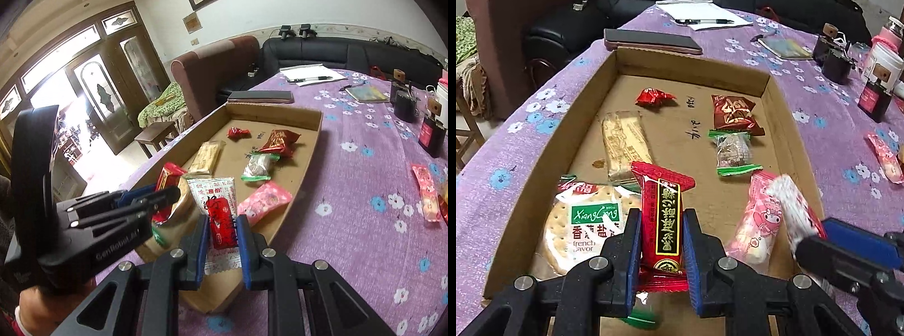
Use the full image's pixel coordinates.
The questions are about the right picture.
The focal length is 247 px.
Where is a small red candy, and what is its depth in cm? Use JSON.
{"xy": [653, 97], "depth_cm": 25.8}
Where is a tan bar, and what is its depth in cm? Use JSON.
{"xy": [624, 143], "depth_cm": 21.2}
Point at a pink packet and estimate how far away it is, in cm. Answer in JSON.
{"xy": [758, 214], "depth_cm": 16.3}
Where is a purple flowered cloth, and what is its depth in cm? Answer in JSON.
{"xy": [824, 156], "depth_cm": 24.3}
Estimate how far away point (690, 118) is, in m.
0.26
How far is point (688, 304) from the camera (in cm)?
13.5
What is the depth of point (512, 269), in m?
0.12
